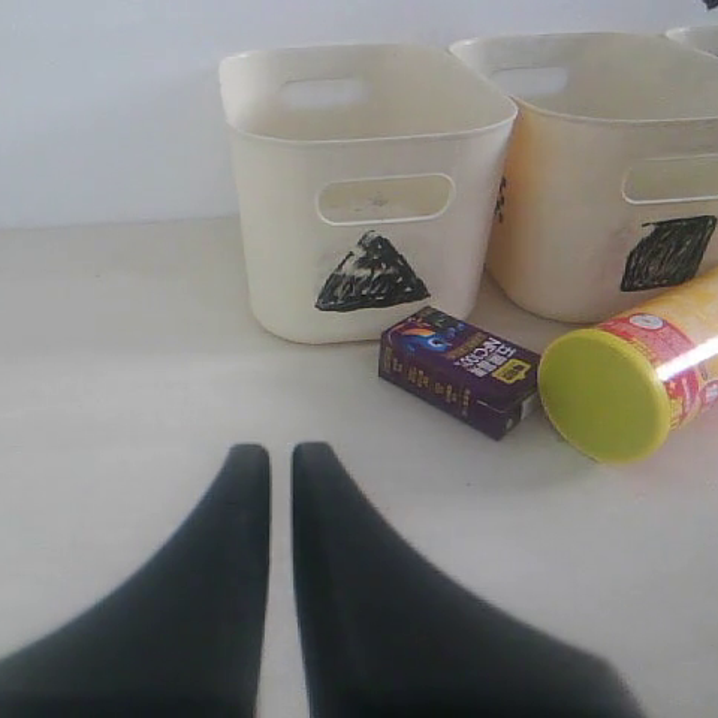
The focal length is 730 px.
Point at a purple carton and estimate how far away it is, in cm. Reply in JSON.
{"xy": [461, 368], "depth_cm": 40.2}
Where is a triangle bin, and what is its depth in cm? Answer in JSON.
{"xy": [368, 195], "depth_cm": 46.8}
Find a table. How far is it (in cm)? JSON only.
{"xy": [33, 389], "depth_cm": 45.3}
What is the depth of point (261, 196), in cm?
42.9
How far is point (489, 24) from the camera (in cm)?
61.8
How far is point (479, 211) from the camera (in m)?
0.444
